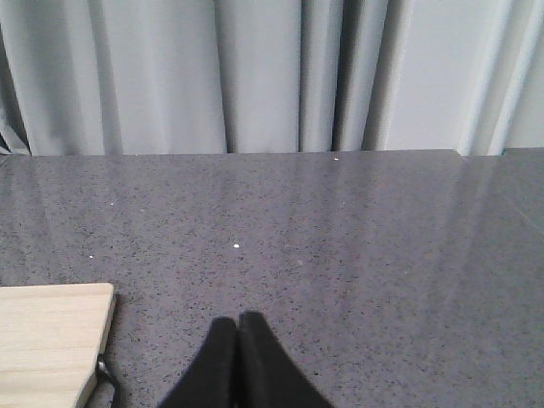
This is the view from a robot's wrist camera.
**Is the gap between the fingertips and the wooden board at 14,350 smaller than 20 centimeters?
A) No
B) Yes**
A) No

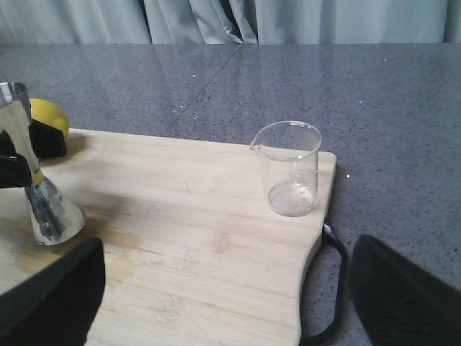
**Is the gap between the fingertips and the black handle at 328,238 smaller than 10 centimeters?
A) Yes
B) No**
B) No

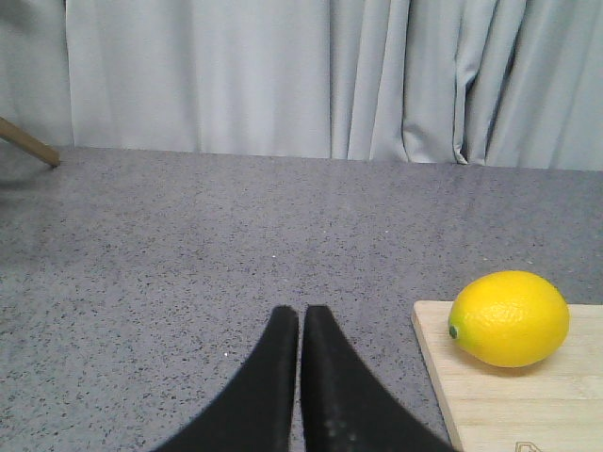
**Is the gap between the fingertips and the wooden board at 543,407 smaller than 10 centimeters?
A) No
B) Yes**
A) No

